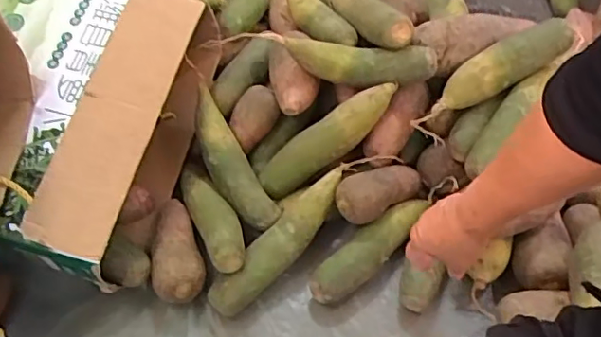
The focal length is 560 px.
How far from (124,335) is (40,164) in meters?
0.23

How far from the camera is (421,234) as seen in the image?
0.59 metres

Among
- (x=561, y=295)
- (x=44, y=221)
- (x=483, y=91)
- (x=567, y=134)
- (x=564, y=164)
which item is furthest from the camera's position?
(x=483, y=91)

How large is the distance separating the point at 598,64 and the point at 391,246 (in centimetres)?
44.8

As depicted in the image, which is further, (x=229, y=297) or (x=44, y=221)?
(x=229, y=297)

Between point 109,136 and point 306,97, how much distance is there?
25.9 centimetres

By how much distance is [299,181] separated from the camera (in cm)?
75.8

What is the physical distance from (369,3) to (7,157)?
50.5 centimetres

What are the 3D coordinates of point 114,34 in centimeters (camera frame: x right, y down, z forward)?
(-22.4, -16.1, 67.0)

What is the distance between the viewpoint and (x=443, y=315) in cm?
71.3

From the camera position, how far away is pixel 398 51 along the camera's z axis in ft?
2.43

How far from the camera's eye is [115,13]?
0.71 metres

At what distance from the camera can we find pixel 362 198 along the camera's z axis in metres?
0.70

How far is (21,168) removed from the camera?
2.079 feet

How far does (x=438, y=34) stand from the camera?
2.524ft

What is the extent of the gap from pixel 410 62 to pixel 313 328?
0.37 m

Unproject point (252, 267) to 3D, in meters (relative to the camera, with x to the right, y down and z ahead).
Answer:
(-0.059, 0.122, 0.689)

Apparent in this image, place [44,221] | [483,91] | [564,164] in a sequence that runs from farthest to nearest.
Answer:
1. [483,91]
2. [44,221]
3. [564,164]

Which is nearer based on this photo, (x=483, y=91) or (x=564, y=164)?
(x=564, y=164)

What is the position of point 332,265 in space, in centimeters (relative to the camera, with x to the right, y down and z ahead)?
(4.0, 12.2, 70.4)

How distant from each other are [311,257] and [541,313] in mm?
293

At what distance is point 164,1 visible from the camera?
703mm
